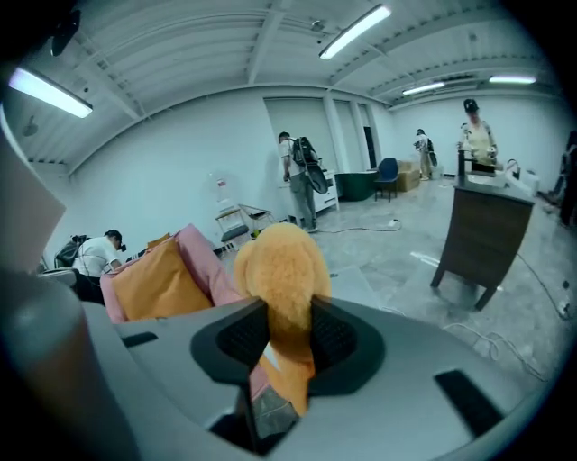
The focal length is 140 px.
1. closer to camera: point <304, 216> or point <306, 159>?
point <306, 159>
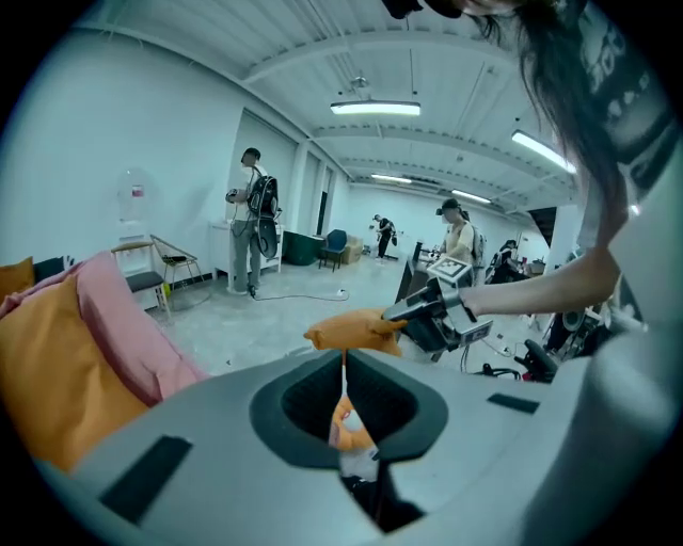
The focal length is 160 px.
2. closer to camera: point <356, 170> or the small pillow at <352, 332>?
small pillow at <352, 332>
